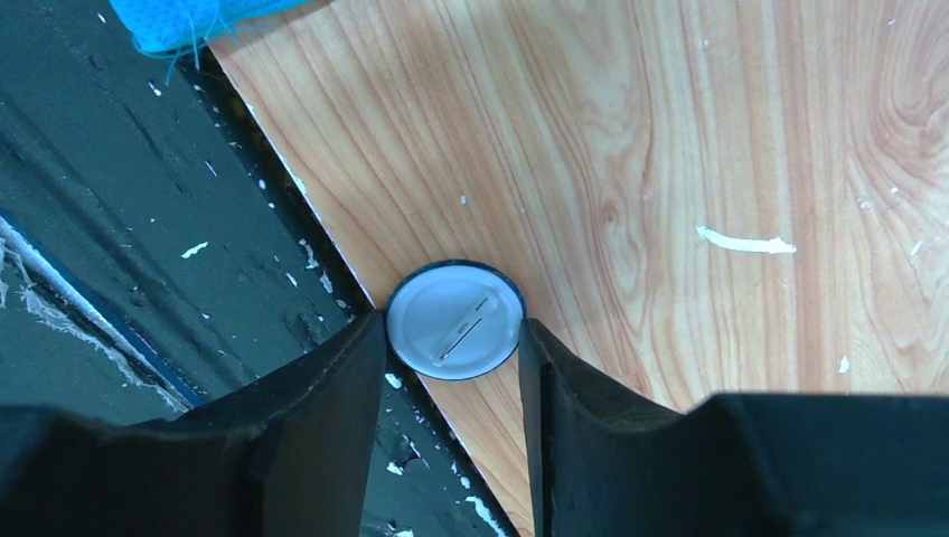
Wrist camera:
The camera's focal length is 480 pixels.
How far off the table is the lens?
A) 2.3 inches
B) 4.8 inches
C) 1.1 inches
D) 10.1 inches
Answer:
B
